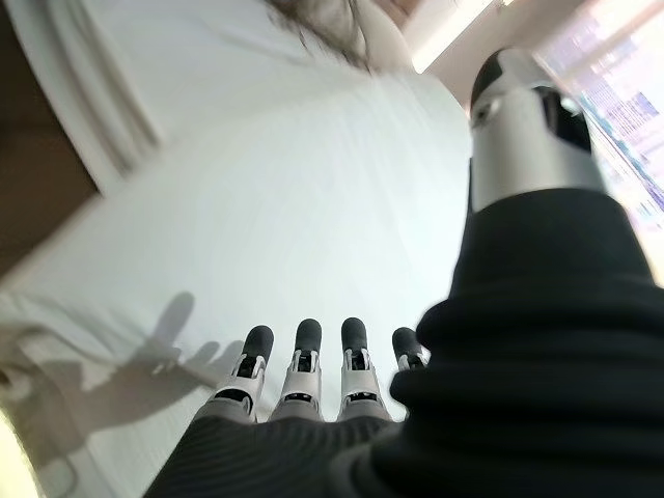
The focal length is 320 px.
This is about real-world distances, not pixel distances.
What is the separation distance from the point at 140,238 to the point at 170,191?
0.053 meters

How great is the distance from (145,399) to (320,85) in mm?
760

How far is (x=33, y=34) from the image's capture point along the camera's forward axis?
517 millimetres

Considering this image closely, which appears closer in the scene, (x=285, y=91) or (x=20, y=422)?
(x=20, y=422)

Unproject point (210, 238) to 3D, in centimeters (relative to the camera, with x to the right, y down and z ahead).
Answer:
(-10.9, -1.4, 30.5)

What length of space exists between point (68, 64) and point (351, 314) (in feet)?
1.835

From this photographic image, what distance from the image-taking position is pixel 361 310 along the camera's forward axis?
0.343 m

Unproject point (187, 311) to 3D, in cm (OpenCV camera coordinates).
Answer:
(-12.1, 5.3, 28.2)

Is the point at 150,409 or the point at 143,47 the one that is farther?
the point at 143,47

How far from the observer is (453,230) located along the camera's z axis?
543 millimetres

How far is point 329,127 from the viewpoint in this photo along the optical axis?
489 mm

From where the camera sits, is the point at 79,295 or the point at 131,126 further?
the point at 131,126

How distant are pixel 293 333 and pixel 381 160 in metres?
0.340

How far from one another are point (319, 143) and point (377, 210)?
4.85 inches

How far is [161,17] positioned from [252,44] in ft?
0.659

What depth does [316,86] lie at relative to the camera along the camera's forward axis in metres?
0.777

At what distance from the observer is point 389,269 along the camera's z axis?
0.397m

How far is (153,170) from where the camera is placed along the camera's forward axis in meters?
0.312

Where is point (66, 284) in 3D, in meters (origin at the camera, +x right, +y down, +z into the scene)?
(-0.218, 0.027, 0.271)

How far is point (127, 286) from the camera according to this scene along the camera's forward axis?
0.907ft

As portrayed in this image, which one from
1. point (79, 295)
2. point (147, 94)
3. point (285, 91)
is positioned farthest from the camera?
point (285, 91)

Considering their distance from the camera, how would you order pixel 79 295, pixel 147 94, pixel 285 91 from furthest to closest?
pixel 285 91, pixel 147 94, pixel 79 295

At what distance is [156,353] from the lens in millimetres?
284
